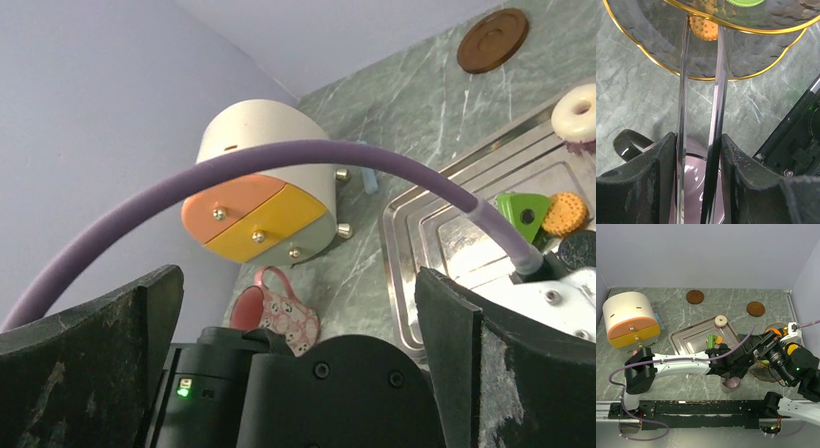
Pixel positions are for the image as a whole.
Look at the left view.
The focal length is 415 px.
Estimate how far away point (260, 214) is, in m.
0.625
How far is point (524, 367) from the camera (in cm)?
7.2
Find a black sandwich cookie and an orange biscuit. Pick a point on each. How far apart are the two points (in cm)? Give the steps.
Black sandwich cookie: pixel (585, 249), depth ≈ 41.0 cm
Orange biscuit: pixel (564, 213), depth ≈ 44.0 cm
Offset in the image plane ≈ 3.7 cm
Depth offset = 44.0 - 41.0 = 3.0 cm
Total distance = √(offset in the image plane² + depth offset²) = √(3.7² + 3.0²) = 4.8 cm
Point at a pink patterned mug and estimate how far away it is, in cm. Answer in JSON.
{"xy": [279, 305], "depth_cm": 62.6}
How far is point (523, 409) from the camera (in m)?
0.072
